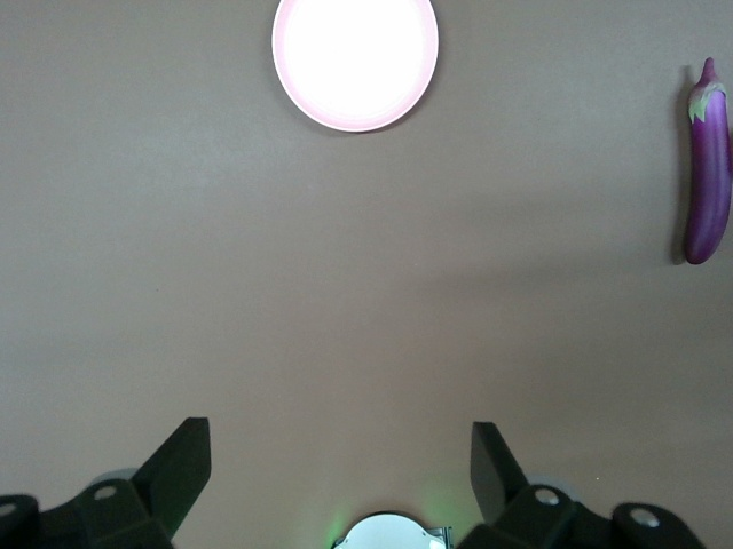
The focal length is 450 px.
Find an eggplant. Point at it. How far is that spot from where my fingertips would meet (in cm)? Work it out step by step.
Where the fingertips would meet: pixel (342, 447), depth ≈ 16.4 cm
Eggplant: pixel (706, 222), depth ≈ 56.3 cm
Ahead = object depth − fingertip depth = 56.3 − 16.4 = 39.9 cm
Right of the fingertips ≈ 44.1 cm
Down from the fingertips ≈ -13.5 cm
Straight-line distance = √(ahead² + right² + down²) = √(39.9² + 44.1² + (-13.5)²) = 61.0 cm
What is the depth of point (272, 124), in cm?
57.1
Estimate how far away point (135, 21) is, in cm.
54.4
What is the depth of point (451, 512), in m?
0.711
